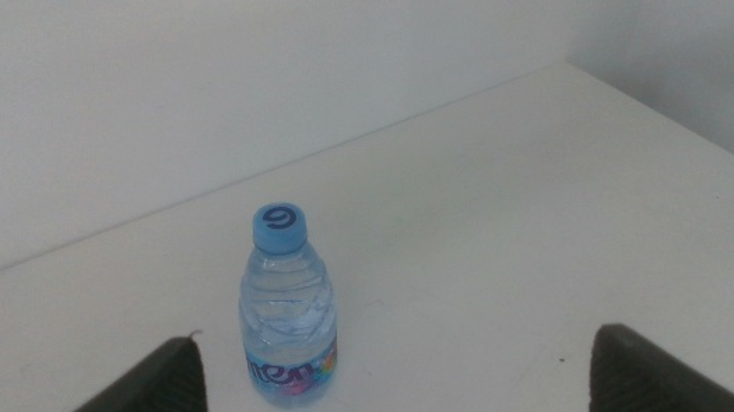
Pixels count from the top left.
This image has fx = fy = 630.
Kindly provide the distance between the surface at column 696, row 145 and the surface at column 638, row 211. (Unit: m) Number only.
0.152
Using depth, how far is the surface at column 467, row 240 from the surface at column 517, row 222? (Unit: m) Number only.
0.056
Tell me the distance between the surface at column 73, row 254 and the surface at column 403, row 240. (Unit: m) Number only.
0.307
Between the surface at column 517, row 222 and the surface at column 696, row 145, which is at greater depth?
surface at column 696, row 145
What's the distance to the surface at column 403, row 240 from the camera position? (Unit: m) Number only.
0.603
Identify the one closer to the camera: the surface at column 332, row 113 or the surface at column 467, row 240.
surface at column 467, row 240
